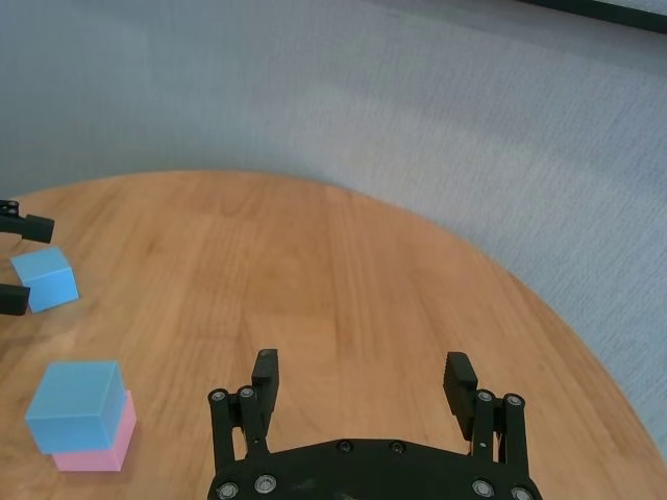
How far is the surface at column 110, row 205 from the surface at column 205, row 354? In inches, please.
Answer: Around 9 inches
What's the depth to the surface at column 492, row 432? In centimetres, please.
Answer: Around 13 centimetres
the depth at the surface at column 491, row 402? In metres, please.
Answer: Around 0.14 metres
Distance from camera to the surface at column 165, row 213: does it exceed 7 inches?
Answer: Yep
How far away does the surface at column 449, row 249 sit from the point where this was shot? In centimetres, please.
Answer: Around 46 centimetres
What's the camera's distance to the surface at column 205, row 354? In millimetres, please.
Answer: Around 288 millimetres
